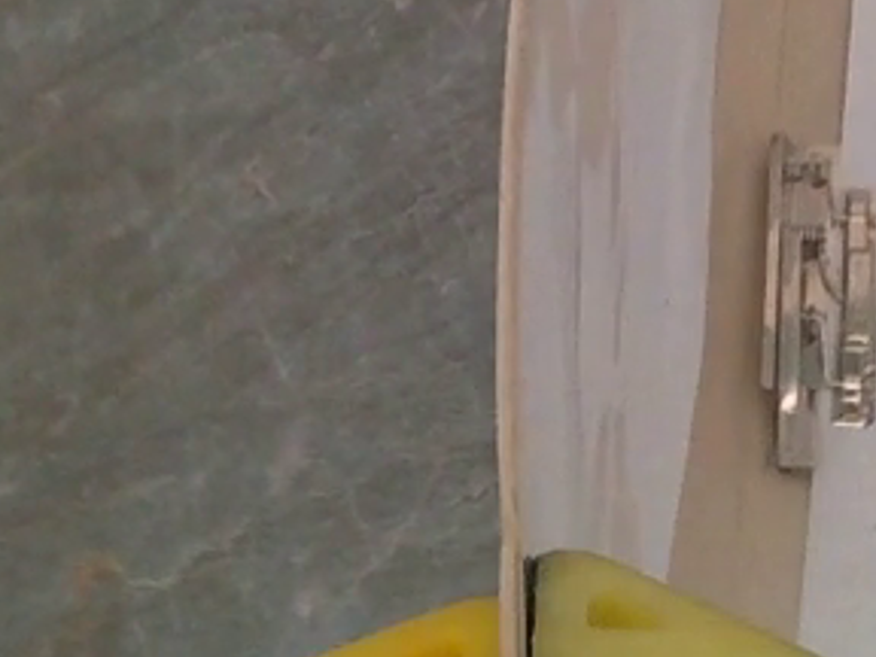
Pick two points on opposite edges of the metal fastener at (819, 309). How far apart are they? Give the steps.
True span ≈ 8.5 cm
Edges: (819, 150), (819, 445)
Apparent span = 445 − 150 = 295 px
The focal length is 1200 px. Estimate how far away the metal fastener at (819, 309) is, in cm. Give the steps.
Distance from the camera = focal length × true span ÷ apparent span = 1200 × 8.5 ÷ 295 = 34.6 cm
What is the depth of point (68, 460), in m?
0.40
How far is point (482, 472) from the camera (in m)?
0.35
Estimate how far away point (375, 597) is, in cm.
34.4
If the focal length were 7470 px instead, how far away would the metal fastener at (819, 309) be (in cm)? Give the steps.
Distance from the camera = focal length × true span ÷ apparent span = 7470 × 8.5 ÷ 295 = 215.2 cm
